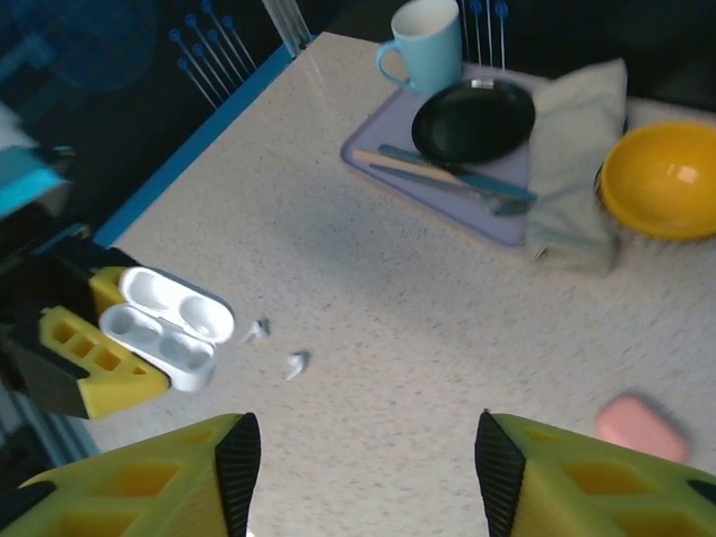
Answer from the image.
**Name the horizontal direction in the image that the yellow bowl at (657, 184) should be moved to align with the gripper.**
left

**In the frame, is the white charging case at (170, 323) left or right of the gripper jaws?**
left

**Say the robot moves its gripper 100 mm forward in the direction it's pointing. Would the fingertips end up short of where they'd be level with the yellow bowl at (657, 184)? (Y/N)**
Y

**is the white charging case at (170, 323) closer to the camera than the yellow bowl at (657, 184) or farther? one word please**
closer

